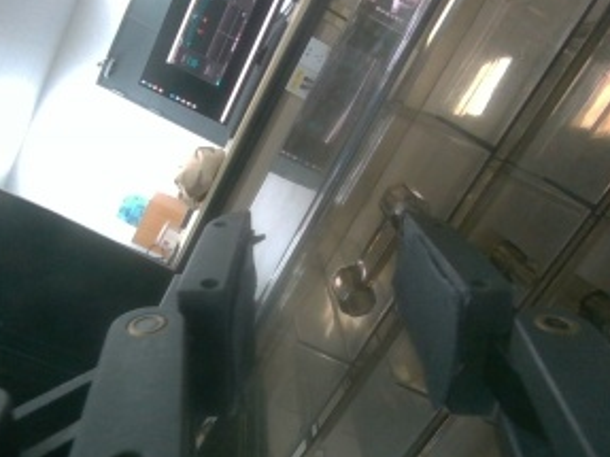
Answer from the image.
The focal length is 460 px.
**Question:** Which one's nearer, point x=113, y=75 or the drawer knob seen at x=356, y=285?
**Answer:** Should be the drawer knob seen at x=356, y=285.

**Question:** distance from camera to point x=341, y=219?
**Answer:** 103 millimeters, roughly.

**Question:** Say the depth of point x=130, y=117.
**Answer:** Close to 3437 millimeters.

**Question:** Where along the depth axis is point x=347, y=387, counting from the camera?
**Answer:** Maybe 136 millimeters.

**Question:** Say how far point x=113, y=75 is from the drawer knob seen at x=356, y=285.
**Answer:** It comes to 3864 millimeters.

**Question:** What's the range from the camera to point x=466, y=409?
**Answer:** Depth: 73 millimeters.

